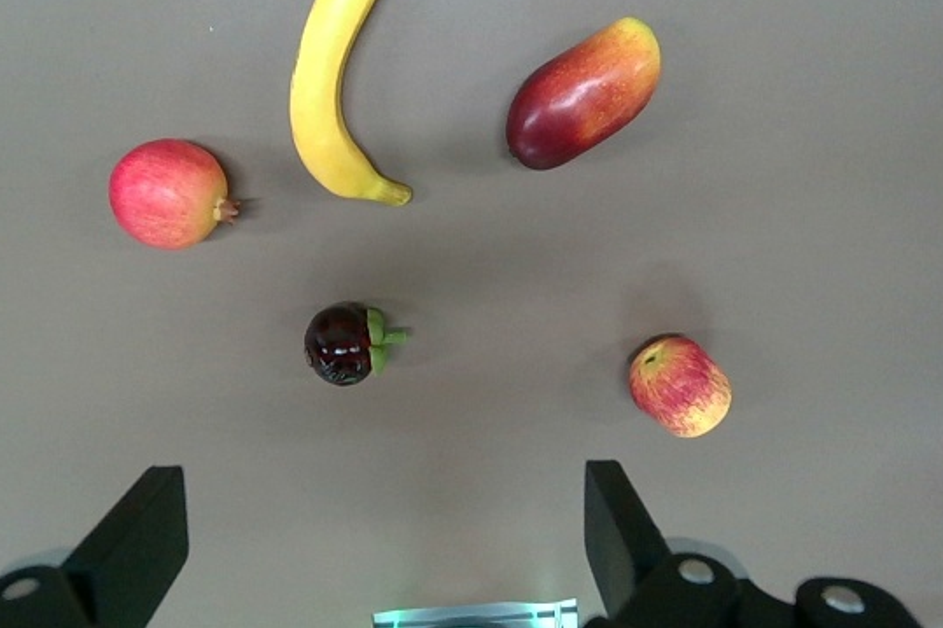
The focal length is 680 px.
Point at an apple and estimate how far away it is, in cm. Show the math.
Position in the image: (679, 383)
Edges: (649, 415), (710, 355)
Apparent size = sqrt((710 - 649)**2 + (415 - 355)**2) = 86 px
Physical size ~ 6.5 cm
Depth = focal length * physical size / apparent size = 680 * 6.5 / 86 = 51.4 cm
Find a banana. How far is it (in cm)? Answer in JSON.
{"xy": [333, 74], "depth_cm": 46.1}
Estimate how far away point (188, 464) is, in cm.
59.6
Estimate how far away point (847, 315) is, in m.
0.545
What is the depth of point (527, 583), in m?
0.634
